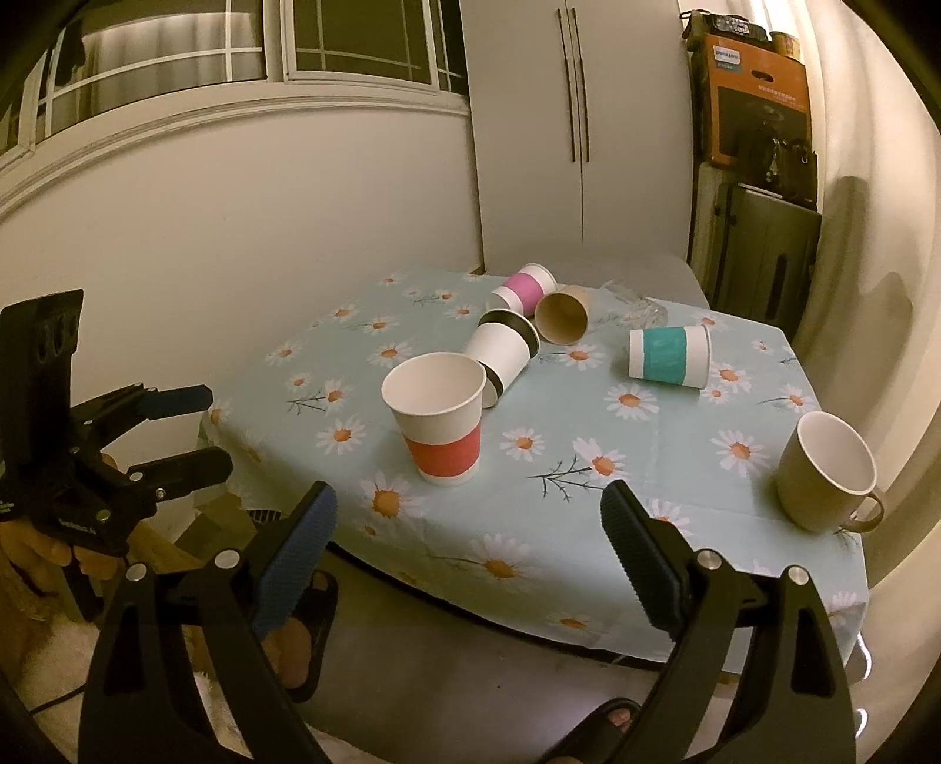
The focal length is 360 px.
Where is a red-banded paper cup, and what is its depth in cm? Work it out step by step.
Position in the image: (433, 394)
Edges: (425, 478), (436, 353)
Size in pixels = √((436 - 425)² + (478 - 353)²) = 125 px
True size ≈ 10.1 cm
Distance = focal length × true size / size in pixels = 360 × 10.1 / 125 = 29.1 cm
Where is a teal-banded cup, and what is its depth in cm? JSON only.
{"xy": [661, 354], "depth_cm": 33.5}
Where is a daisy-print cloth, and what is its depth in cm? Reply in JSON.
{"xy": [514, 548], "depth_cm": 24.0}
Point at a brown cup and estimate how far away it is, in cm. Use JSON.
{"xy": [560, 311], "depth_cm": 44.0}
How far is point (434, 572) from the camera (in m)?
0.296
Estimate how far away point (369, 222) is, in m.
1.042
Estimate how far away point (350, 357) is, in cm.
47.7
